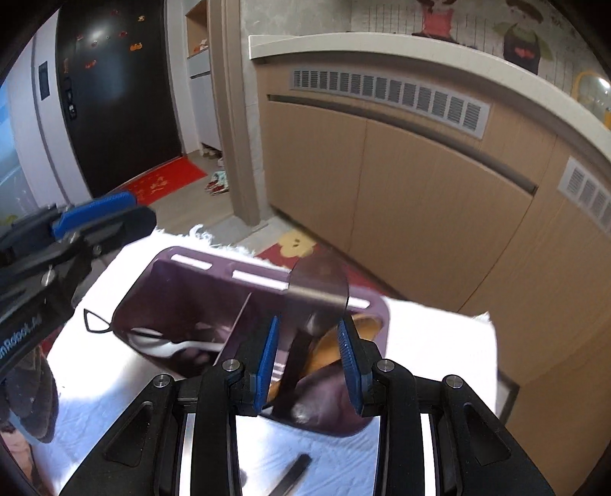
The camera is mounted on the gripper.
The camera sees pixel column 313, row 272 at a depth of 123 mm.
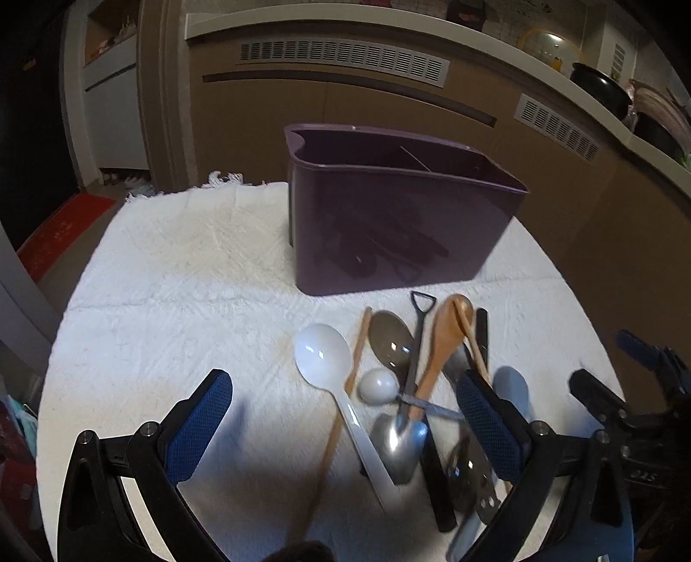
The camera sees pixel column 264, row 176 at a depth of 812 mm.
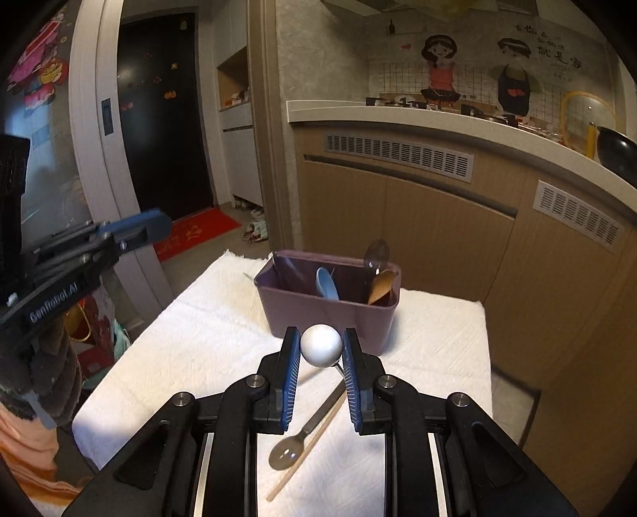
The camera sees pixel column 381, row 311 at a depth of 276 mm.
